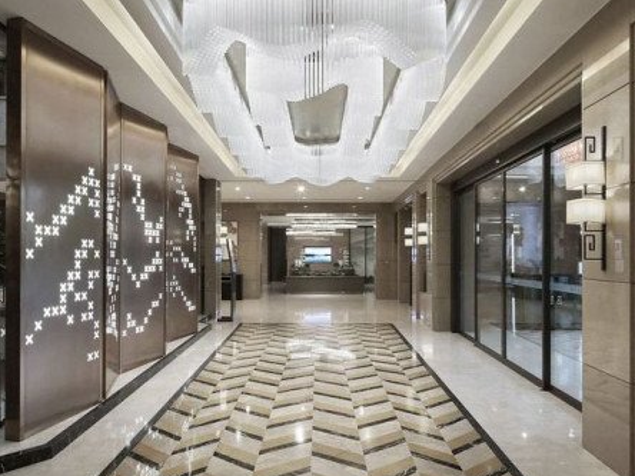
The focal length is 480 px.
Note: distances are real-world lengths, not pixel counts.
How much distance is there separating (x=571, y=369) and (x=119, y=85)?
584cm

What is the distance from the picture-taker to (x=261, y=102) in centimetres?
515

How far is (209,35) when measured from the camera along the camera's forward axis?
3405 millimetres

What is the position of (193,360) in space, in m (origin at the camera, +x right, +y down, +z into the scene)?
(-1.68, 1.67, 6.45)

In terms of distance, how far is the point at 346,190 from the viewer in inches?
494

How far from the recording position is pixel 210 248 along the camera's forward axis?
10.6 meters

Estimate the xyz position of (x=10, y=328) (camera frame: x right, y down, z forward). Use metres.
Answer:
(-2.29, 0.67, 3.56)

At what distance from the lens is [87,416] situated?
3975 mm

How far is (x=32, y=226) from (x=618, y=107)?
4.25m

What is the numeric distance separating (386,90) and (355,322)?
5.55 meters

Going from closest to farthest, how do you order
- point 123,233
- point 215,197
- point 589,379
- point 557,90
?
point 589,379
point 557,90
point 123,233
point 215,197

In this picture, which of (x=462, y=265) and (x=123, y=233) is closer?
(x=123, y=233)

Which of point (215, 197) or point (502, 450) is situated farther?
point (215, 197)

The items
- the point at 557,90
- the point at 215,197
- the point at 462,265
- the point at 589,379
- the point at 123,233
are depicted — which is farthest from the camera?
the point at 215,197

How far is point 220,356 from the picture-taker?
6.84 meters

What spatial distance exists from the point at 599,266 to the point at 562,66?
1691mm

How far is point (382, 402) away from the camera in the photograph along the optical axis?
4.73m

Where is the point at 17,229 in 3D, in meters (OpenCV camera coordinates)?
(-2.25, -0.06, 3.58)

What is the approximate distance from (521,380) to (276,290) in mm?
14506

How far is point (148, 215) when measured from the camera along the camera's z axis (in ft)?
19.9

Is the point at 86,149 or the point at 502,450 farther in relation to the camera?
the point at 86,149

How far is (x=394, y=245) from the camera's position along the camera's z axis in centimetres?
1551

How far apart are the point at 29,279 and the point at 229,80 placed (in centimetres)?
272
